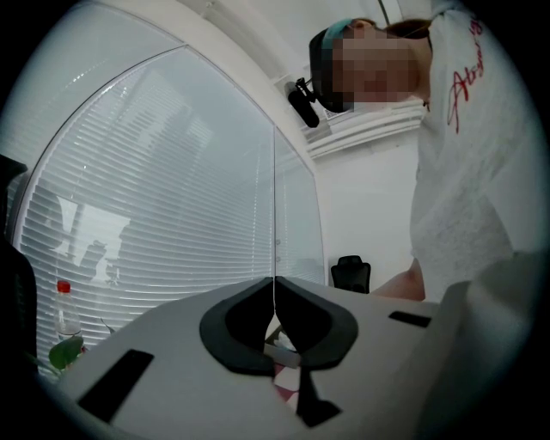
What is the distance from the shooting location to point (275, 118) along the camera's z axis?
1.213 metres

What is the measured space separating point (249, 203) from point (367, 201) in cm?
173.6

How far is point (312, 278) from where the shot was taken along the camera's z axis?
120.4 cm

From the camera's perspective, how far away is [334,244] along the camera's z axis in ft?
5.676

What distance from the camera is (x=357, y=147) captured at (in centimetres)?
191.5

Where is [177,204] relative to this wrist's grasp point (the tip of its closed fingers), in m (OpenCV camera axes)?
(-0.351, -0.101, 0.287)

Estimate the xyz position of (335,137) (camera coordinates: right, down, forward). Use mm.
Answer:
(931, -1219, 1665)

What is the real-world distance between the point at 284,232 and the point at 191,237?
2.110ft

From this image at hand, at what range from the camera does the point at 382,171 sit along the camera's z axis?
1562 millimetres

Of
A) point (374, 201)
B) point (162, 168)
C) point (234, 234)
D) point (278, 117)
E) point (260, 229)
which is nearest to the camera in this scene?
point (162, 168)

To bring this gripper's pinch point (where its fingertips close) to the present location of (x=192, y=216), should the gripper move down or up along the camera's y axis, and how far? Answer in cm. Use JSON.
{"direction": "up", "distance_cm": 6.2}

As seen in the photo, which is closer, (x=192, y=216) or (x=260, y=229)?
(x=192, y=216)

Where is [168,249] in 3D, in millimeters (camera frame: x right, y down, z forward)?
(-343, 102, 349)

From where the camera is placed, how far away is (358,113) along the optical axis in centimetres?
132.5

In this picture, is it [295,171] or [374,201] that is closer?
[295,171]

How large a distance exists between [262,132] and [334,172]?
5.160 feet

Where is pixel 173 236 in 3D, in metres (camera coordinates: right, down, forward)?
(-0.338, 0.062, 0.369)

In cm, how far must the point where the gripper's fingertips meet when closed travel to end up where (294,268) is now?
91.8

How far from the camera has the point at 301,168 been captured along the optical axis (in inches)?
60.40

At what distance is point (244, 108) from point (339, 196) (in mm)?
1721

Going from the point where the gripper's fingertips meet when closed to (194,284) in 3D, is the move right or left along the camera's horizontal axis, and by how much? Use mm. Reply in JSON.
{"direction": "left", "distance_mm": 291}

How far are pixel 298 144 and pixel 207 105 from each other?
4.594ft

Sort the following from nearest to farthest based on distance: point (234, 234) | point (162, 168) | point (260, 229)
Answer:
point (162, 168)
point (234, 234)
point (260, 229)

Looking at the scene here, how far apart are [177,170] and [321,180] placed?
2.160 m

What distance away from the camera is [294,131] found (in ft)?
5.378

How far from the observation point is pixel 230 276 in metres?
0.525

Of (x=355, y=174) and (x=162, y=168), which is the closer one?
(x=162, y=168)
